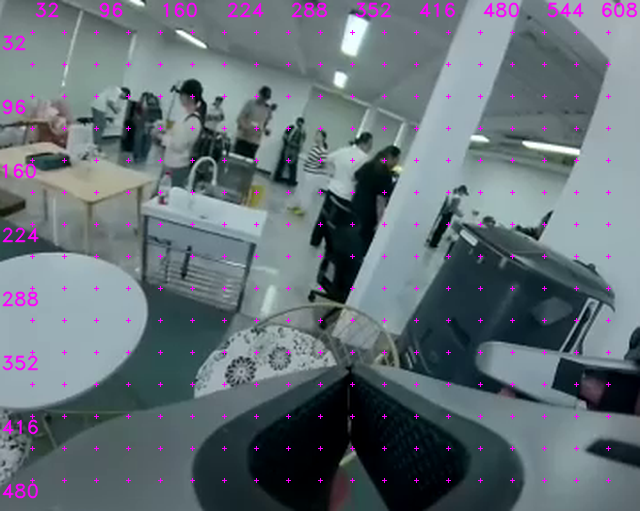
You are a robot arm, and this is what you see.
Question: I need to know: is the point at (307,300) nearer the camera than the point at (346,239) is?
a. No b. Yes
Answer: a

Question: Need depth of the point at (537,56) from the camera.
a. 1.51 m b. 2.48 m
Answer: a

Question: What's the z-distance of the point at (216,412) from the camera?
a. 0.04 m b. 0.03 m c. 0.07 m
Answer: c

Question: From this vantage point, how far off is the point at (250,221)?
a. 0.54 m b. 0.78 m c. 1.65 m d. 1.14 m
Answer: c

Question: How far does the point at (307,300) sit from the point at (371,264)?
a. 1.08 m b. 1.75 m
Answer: a

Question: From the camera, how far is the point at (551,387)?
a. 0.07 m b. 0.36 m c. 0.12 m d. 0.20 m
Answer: c

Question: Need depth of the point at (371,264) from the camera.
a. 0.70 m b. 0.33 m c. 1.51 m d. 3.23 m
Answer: c

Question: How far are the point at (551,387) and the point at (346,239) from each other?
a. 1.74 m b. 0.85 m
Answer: a

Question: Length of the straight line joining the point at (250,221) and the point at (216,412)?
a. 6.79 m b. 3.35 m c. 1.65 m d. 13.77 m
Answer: c

